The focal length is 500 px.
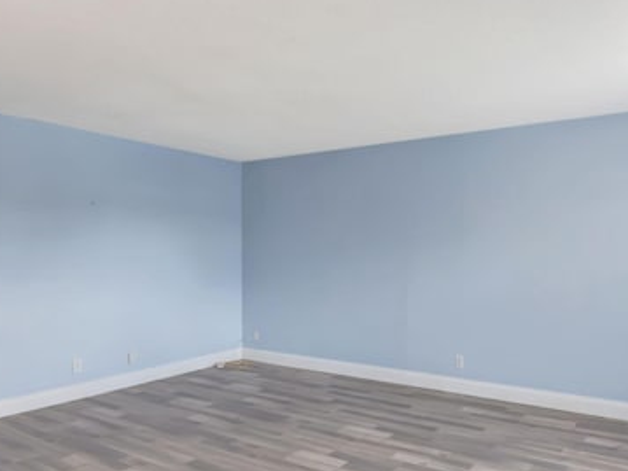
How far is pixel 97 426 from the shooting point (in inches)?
161

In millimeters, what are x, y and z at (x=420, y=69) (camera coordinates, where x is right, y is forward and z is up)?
(676, 3102, 1024)

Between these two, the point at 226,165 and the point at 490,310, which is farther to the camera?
the point at 226,165

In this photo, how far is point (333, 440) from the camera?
3607 millimetres

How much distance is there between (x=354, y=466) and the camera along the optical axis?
314cm

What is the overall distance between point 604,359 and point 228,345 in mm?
4278

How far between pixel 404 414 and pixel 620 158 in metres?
2.80

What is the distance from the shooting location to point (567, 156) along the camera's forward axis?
4.16 m

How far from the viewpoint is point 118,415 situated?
14.2 feet

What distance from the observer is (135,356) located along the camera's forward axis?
17.5 ft

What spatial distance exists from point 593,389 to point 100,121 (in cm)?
485

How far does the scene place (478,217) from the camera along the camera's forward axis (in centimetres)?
465

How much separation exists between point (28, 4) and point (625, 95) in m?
3.68

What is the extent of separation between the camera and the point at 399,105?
392 centimetres

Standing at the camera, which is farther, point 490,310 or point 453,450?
point 490,310

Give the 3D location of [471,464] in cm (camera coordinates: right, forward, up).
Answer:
(103, 308, -150)

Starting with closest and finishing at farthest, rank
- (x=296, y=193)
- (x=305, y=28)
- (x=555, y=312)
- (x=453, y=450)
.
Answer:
(x=305, y=28) < (x=453, y=450) < (x=555, y=312) < (x=296, y=193)

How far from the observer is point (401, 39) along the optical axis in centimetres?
267

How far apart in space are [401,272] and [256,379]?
1967 mm

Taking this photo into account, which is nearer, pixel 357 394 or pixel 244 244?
pixel 357 394

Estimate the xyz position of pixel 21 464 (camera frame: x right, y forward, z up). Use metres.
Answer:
(-1.87, 3.37, -1.50)

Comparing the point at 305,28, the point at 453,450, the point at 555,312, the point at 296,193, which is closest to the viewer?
the point at 305,28

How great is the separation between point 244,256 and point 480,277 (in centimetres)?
314
